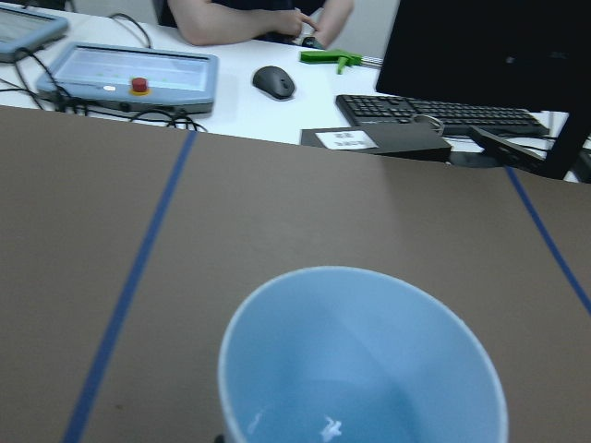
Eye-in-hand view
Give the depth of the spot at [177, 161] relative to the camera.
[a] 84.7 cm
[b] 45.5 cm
[b]
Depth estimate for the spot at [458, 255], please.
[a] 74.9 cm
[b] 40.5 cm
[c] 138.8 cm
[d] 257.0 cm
[b]
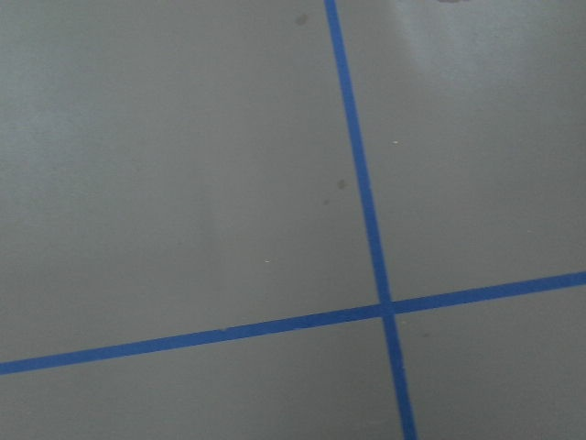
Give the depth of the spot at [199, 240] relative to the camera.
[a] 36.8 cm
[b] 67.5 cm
[a]
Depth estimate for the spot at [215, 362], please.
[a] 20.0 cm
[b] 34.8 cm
[b]
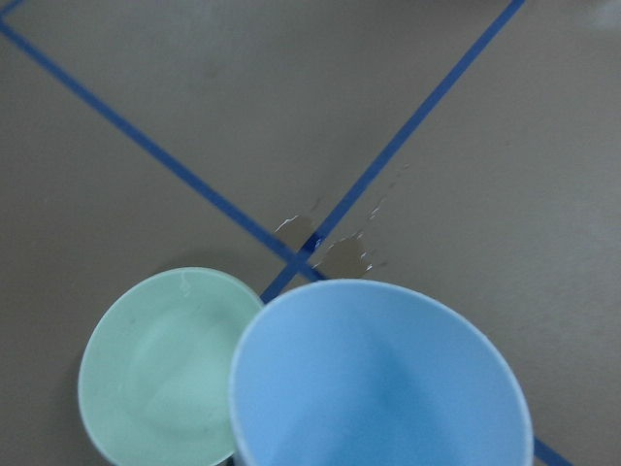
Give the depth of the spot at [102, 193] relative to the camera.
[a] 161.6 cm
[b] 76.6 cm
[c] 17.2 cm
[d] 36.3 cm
[d]
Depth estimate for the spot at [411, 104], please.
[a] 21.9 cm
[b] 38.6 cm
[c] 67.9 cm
[b]
